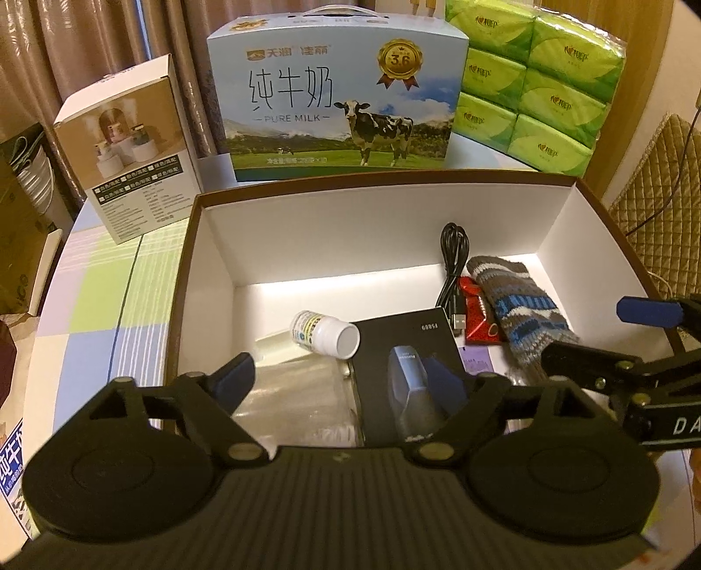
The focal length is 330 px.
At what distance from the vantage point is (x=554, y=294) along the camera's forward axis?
29.5 cm

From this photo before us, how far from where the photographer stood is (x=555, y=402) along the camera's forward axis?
0.239ft

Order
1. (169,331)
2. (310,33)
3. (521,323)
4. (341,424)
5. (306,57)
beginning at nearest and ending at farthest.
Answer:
(169,331) < (341,424) < (521,323) < (310,33) < (306,57)

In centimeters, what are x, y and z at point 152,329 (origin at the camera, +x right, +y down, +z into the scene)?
(-18.1, 4.8, 27.4)

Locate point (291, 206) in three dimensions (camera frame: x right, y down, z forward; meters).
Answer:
(-0.036, -0.053, 0.233)

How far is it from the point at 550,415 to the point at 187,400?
0.323 feet

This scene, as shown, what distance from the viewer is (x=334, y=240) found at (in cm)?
26.9

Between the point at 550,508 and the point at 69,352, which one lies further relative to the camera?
the point at 69,352

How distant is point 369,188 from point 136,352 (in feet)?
0.83

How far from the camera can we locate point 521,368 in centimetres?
21.4

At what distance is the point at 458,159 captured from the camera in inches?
17.31

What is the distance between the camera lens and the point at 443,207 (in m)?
0.25

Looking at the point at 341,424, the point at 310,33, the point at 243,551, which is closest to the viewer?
the point at 243,551

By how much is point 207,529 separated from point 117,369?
28.7cm

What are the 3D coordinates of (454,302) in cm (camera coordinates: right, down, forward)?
(9.3, 1.9, 25.7)

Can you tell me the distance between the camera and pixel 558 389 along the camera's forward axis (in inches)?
3.07

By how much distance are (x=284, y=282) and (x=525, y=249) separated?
260 millimetres

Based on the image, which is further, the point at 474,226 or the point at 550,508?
the point at 474,226

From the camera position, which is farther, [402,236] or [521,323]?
[402,236]

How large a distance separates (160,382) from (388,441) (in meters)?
0.20

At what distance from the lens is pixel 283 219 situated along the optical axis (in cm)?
24.2

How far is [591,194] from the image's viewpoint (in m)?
0.23

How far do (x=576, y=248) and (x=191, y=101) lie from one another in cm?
127.6
